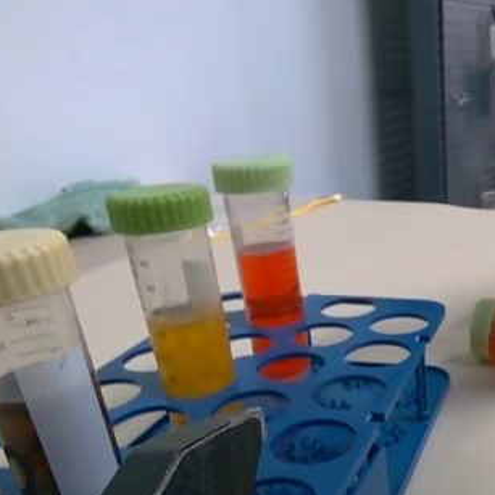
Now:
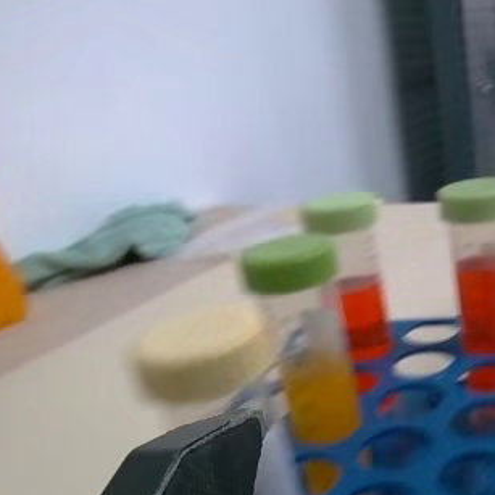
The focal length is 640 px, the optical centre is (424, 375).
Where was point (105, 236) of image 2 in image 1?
[55, 206]
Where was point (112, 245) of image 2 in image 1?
[60, 215]
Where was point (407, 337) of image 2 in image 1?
[323, 312]
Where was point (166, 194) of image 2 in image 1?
[126, 173]
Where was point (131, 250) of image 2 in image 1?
[81, 222]
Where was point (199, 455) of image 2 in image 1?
on the gripper
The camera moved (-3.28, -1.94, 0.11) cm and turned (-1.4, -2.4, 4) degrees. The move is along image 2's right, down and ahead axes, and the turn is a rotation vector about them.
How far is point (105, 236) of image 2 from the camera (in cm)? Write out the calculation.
In image 1: (55, 206)
Lens distortion: too large to triangulate
Depth by eye ≈ 68.1 cm
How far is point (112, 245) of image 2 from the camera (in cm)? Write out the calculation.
In image 1: (60, 215)
Lens distortion: too large to triangulate
Depth by eye ≈ 66.9 cm
